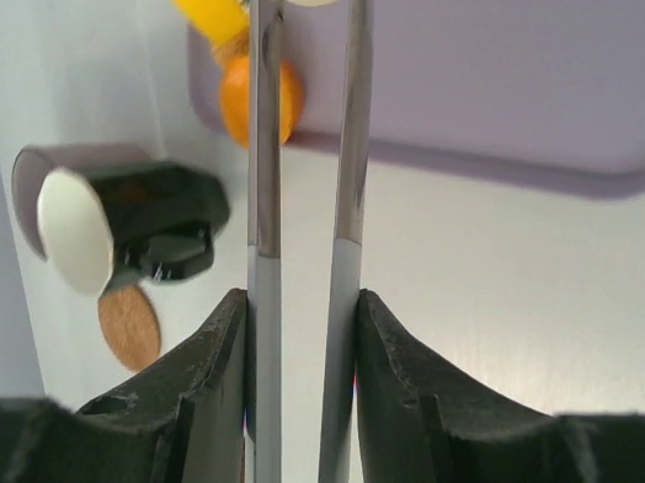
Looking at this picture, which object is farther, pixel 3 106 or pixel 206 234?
pixel 3 106

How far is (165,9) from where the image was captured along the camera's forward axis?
39.2 centimetres

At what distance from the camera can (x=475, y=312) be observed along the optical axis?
0.30 meters

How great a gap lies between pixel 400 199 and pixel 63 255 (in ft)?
0.73

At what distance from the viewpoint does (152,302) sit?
491 mm

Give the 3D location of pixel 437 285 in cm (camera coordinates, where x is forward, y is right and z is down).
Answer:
(31.0, 6.6, 2.6)

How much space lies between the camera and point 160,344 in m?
0.50

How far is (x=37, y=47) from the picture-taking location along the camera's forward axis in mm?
511

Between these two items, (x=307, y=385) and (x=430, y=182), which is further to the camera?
(x=307, y=385)

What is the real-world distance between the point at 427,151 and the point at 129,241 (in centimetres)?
18.2

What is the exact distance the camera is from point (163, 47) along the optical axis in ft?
1.32

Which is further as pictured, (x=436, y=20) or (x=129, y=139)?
(x=129, y=139)

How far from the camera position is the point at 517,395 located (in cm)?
29.6

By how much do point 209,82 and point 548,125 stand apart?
0.767 feet

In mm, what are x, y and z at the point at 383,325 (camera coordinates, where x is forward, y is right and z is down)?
(114, 13, 18)

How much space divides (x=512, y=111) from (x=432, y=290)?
0.360 ft

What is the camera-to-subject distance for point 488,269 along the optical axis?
0.948 feet

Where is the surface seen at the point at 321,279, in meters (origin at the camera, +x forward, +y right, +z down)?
(0.362, -0.001, 0.026)

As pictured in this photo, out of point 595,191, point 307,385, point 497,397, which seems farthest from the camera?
point 307,385

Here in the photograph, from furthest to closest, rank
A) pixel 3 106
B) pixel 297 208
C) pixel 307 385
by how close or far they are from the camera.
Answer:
1. pixel 3 106
2. pixel 307 385
3. pixel 297 208

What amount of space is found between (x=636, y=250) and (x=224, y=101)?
246 mm

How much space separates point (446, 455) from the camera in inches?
1.81

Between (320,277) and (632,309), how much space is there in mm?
184
